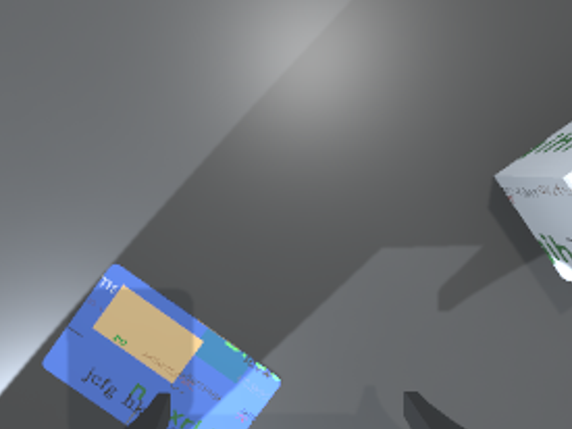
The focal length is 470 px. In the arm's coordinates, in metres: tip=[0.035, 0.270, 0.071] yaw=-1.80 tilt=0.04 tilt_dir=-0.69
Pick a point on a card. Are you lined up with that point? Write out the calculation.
Card: pixel (161, 355)
Spot straight below the gripper: (279, 361)
Offset right in the image ~ -0.049 m
Offset up in the image ~ 0.004 m
Image right, in the arm's axes = (cos(yaw), sin(yaw)) = (cos(-1.80), sin(-1.80)) = (-0.227, -0.974)
Image up, in the arm's axes = (-sin(yaw), cos(yaw)) = (0.974, -0.227)
Move = offset right * image right + offset up * image up = -0.049 * (-0.227, -0.974) + 0.004 * (0.974, -0.227) = (0.015, 0.047) m
New position = tip + move = (0.035, 0.270) + (0.015, 0.047) = (0.050, 0.317) m
Length of the move = sqrt(0.015**2 + 0.047**2) = 0.049 m
Lined up (within 0.02 m)? 0.049 >= 0.02, so no
